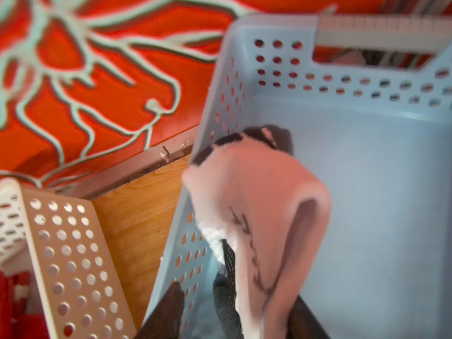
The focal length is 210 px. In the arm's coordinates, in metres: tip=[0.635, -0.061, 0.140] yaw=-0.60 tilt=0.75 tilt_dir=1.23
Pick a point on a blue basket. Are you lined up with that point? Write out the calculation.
Blue basket: pixel (416, 144)
Where the gripper would land if lowered vertically: (258, 261)
Offset right in the image: about 0.143 m
Offset up in the image: about 0.095 m
Image right, in the arm's axes = (cos(yaw), sin(yaw)) = (cos(-0.60), sin(-0.60)) = (0.825, -0.565)
Image up, in the arm's axes = (-sin(yaw), cos(yaw)) = (0.565, 0.825)
Move = offset right * image right + offset up * image up = 0.143 * (0.825, -0.565) + 0.095 * (0.565, 0.825) = (0.172, -0.002) m
Target = tip + move = (0.635, -0.061) + (0.172, -0.002) = (0.807, -0.063) m
Distance to move = sqrt(0.172^2 + (-0.002)^2) = 0.172 m
Lined up (within 0.02 m)? 0.172 >= 0.02, so no
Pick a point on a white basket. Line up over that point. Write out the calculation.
White basket: pixel (78, 296)
Where the gripper would land if lowered vertically: (258, 261)
Offset right in the image: about -0.143 m
Offset up in the image: about -0.024 m
Image right, in the arm's axes = (cos(yaw), sin(yaw)) = (cos(-0.60), sin(-0.60)) = (0.825, -0.565)
Image up, in the arm's axes = (-sin(yaw), cos(yaw)) = (0.565, 0.825)
Move = offset right * image right + offset up * image up = -0.143 * (0.825, -0.565) + (-0.024) * (0.565, 0.825) = (-0.132, 0.061) m
Target = tip + move = (0.635, -0.061) + (-0.132, 0.061) = (0.503, 0.000) m
Distance to move = sqrt((-0.132)^2 + 0.061^2) = 0.145 m
Lined up before moving (within 0.02 m)? 0.145 >= 0.02, so no
